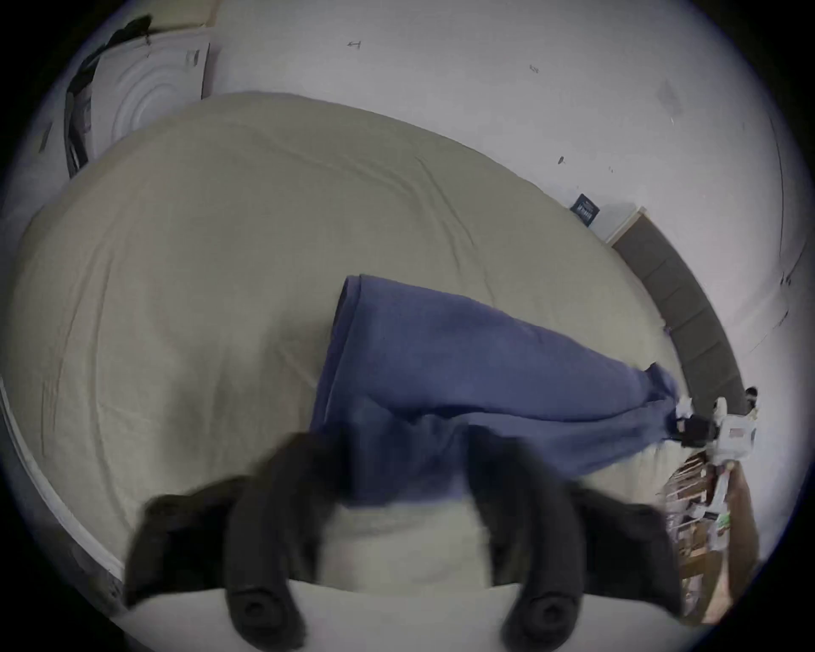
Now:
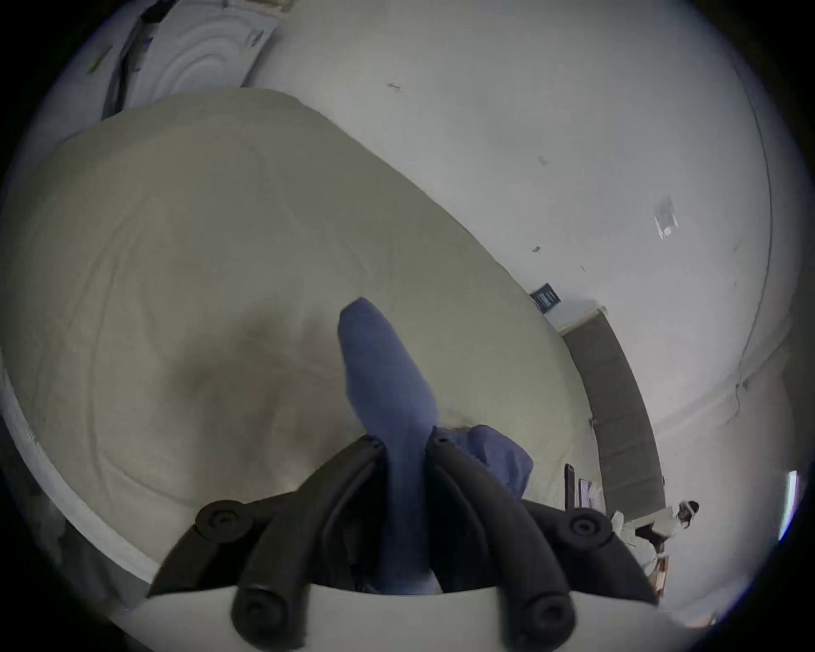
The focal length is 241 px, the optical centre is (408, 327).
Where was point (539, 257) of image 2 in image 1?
[566, 168]
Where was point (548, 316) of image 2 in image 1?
[593, 228]
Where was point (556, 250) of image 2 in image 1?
[581, 157]
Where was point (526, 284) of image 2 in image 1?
[563, 199]
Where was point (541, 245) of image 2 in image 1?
[563, 155]
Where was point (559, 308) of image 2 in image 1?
[601, 218]
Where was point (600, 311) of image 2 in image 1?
[641, 213]
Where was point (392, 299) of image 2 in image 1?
[451, 211]
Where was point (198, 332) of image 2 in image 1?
[224, 282]
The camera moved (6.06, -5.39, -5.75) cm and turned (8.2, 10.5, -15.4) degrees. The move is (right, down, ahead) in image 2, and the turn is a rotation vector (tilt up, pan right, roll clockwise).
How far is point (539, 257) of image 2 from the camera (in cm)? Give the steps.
Match in image 1: (566, 168)
Lens distortion: too large to triangulate
Depth ≈ 107.0 cm
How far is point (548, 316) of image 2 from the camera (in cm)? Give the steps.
Match in image 1: (593, 228)
Lens distortion: too large to triangulate
Depth ≈ 132.0 cm
